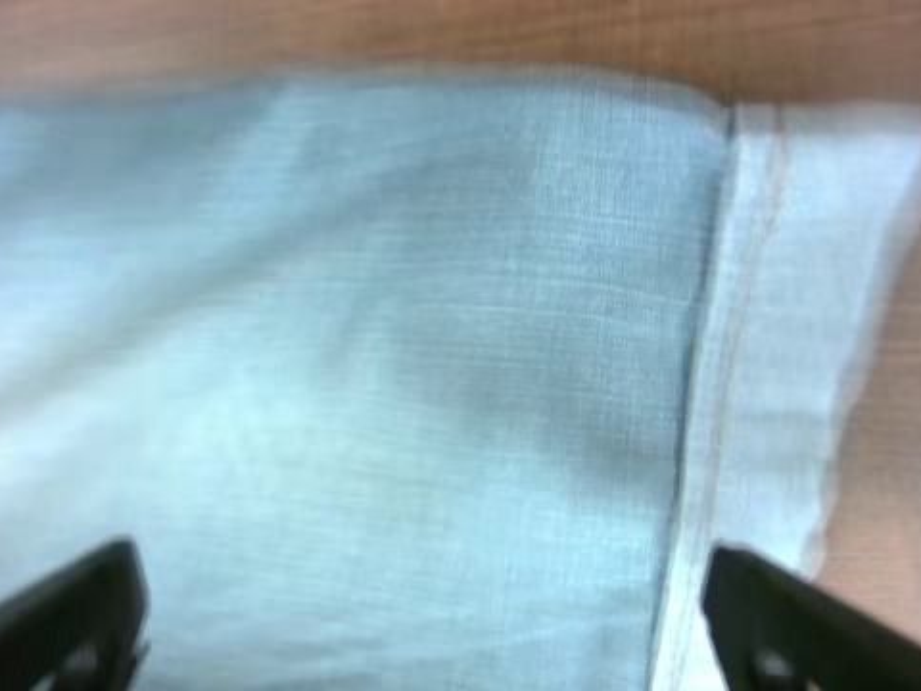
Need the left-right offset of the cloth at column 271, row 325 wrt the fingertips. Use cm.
Left: 4.7 cm.

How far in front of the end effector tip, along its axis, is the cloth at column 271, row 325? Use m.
0.088 m.

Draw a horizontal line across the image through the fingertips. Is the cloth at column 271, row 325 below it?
No.

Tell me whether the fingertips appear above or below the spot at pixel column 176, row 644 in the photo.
Above.

